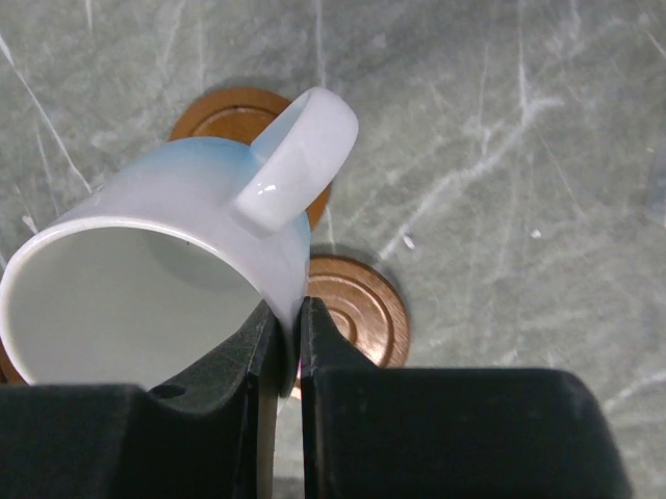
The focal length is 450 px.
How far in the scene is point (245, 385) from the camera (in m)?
0.08

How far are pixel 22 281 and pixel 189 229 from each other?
0.183ft

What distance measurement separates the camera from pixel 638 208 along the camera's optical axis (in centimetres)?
27.2

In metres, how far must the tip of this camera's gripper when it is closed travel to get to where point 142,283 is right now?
0.07

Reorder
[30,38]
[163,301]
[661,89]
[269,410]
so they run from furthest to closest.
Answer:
1. [30,38]
2. [661,89]
3. [163,301]
4. [269,410]

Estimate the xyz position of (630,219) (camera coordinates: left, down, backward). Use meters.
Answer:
(-0.176, -0.018, -0.275)

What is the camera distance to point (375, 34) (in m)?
0.26

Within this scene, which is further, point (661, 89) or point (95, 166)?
point (95, 166)

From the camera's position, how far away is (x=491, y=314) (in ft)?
0.98

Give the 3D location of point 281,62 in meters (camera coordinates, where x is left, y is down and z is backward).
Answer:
(0.032, -0.114, -0.273)

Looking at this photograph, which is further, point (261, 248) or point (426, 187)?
point (426, 187)

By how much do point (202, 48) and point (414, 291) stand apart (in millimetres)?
206

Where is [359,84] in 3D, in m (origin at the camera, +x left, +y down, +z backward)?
(-0.016, -0.099, -0.272)

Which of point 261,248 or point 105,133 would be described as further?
point 105,133

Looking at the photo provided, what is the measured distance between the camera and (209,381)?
0.08 metres

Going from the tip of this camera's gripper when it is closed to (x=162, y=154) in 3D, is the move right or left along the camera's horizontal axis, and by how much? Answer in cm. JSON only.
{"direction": "left", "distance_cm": 4.2}

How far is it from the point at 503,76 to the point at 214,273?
19.6cm

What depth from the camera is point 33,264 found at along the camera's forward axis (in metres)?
0.12

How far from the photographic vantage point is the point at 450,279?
0.30 metres

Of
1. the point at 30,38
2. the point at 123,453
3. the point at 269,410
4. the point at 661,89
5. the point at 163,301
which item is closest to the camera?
the point at 123,453

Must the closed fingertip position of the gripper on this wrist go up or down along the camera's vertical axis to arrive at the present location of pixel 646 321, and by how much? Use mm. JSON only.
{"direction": "down", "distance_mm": 27}

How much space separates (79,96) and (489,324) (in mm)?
312

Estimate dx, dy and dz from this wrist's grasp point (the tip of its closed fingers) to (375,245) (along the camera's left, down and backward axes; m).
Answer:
(-0.040, -0.020, -0.147)

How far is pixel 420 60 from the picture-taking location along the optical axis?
10.42 inches

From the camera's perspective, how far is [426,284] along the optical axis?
299 millimetres

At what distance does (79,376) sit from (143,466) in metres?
0.13

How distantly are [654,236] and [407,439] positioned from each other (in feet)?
1.01
